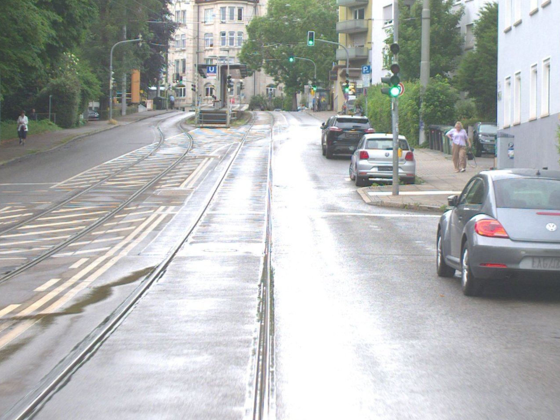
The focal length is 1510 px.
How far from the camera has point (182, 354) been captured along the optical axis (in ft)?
39.6

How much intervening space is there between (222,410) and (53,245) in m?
15.2

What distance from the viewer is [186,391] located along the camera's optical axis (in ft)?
33.2

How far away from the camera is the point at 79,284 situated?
60.1ft

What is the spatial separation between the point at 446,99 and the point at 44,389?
187ft

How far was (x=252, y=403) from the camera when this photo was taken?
386 inches

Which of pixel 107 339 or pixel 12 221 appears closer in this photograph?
pixel 107 339

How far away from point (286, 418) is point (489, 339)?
185 inches

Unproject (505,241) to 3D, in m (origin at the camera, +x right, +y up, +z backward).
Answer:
(2.54, -0.36, -17.11)

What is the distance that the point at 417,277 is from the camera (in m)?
19.7

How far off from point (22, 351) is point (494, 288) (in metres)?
6.95

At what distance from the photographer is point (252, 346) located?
12545mm

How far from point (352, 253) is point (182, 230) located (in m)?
5.21

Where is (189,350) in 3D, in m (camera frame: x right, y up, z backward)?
(-0.73, -1.13, -12.23)

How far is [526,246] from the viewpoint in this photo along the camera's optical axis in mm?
16895

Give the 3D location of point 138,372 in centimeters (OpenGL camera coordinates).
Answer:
(-103, -118, -1104)

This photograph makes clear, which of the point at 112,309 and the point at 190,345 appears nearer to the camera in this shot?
the point at 190,345

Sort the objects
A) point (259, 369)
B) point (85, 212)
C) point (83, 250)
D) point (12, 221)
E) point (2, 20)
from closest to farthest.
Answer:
point (259, 369), point (83, 250), point (12, 221), point (85, 212), point (2, 20)

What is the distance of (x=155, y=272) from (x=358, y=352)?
7.94 metres

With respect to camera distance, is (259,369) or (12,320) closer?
(259,369)

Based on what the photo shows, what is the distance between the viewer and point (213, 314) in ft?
49.2

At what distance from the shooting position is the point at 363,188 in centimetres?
3993

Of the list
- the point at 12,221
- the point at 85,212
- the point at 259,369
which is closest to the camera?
the point at 259,369
